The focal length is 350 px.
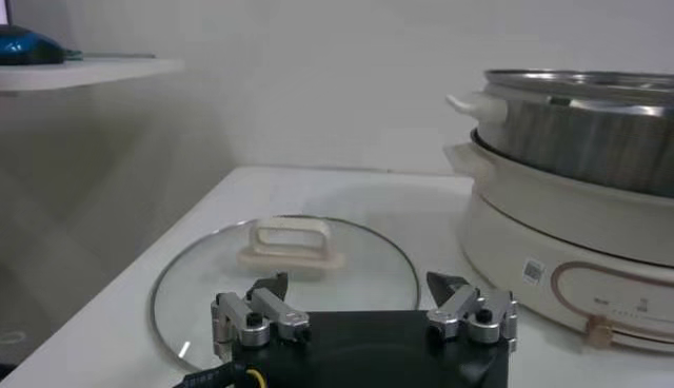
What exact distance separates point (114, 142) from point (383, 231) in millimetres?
625

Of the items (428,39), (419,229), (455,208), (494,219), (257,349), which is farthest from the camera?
(428,39)

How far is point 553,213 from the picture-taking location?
298 millimetres

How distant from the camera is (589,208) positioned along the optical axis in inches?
10.85

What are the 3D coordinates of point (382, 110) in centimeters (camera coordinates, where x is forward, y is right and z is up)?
(67.5, 8.3, 16.9)

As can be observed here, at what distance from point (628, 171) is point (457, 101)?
156 mm

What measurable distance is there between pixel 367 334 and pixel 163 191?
75.5 centimetres

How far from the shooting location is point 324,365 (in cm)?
13.2

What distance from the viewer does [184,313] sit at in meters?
0.34

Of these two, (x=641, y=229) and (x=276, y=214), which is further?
(x=276, y=214)

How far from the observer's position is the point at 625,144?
24.8 centimetres

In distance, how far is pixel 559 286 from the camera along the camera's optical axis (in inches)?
12.10

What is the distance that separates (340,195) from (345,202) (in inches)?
1.22

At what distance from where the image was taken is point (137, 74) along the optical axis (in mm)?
455

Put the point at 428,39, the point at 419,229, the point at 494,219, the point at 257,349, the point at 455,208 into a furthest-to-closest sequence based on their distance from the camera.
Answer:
the point at 428,39 → the point at 455,208 → the point at 419,229 → the point at 494,219 → the point at 257,349

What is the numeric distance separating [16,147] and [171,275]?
66.7cm

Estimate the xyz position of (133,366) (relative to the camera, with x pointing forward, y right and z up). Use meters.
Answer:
(0.281, -0.170, -0.139)

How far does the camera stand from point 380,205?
57.5cm

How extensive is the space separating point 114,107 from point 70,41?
5.39 inches

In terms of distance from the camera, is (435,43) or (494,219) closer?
(494,219)

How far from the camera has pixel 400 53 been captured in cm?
63.2

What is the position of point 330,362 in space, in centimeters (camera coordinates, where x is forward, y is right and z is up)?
(13.4, -0.4, -6.4)

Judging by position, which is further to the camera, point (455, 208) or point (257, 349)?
point (455, 208)
